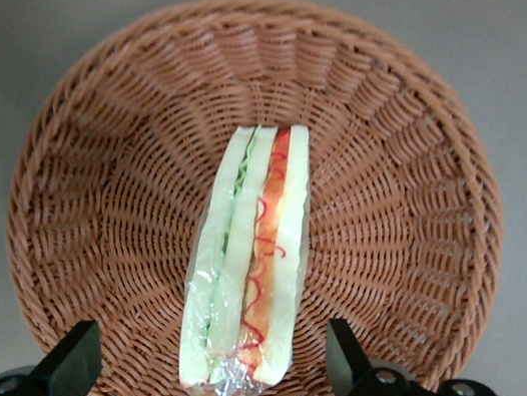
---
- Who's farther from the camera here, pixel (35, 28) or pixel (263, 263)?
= pixel (35, 28)
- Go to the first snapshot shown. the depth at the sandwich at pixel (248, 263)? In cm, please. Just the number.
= 18.8
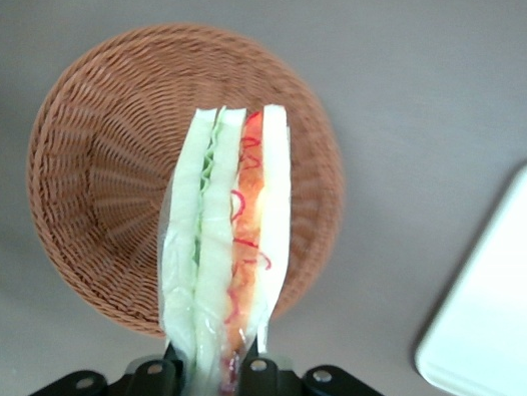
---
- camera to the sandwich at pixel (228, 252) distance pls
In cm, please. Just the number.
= 14.0
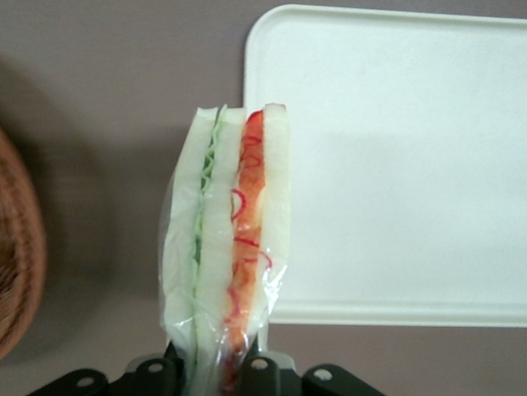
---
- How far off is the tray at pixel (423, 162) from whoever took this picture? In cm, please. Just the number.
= 33.3
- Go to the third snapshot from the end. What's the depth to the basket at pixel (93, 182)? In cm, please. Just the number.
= 26.5
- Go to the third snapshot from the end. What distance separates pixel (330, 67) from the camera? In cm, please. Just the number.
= 22.9
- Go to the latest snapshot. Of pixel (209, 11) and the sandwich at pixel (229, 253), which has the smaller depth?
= sandwich at pixel (229, 253)
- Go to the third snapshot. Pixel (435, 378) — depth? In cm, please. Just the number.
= 39.2
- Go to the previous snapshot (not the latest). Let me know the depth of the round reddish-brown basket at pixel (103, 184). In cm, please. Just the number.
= 40.9
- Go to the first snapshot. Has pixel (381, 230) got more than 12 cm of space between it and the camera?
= Yes.
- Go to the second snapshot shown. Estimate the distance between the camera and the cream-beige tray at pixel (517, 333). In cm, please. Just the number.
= 40.5
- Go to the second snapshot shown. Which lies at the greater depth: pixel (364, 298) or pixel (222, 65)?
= pixel (364, 298)
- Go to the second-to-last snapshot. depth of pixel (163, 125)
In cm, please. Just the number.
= 39.3
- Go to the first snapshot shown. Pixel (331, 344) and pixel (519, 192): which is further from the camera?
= pixel (519, 192)
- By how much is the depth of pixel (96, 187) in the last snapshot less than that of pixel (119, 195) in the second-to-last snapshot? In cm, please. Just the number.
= 7.8
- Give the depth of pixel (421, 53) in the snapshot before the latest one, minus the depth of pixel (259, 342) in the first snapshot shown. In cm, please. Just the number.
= 20.8
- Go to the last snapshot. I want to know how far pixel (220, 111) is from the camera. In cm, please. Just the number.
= 18.7
